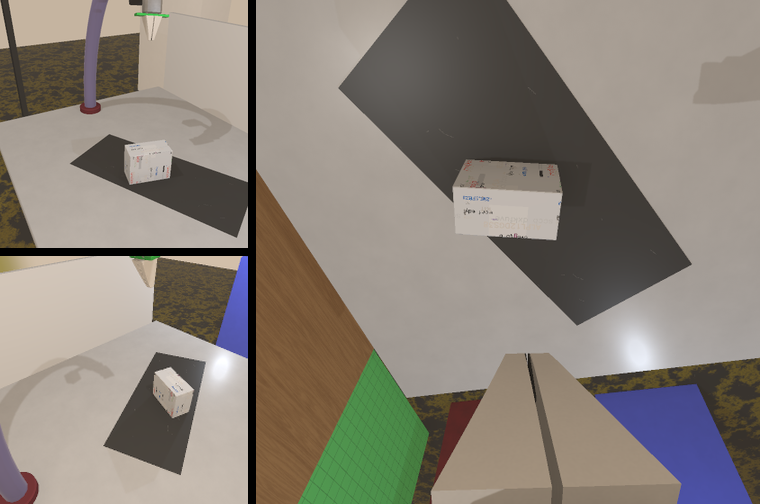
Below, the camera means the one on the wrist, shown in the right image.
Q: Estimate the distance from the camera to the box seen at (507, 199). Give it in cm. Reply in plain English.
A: The distance from the camera to the box seen at (507, 199) is 38.9 cm.
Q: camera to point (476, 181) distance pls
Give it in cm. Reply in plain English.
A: From the viewpoint of this photo, point (476, 181) is 40.0 cm away.
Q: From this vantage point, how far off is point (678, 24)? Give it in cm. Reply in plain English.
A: The distance from the camera to point (678, 24) comes out to 37.2 cm.
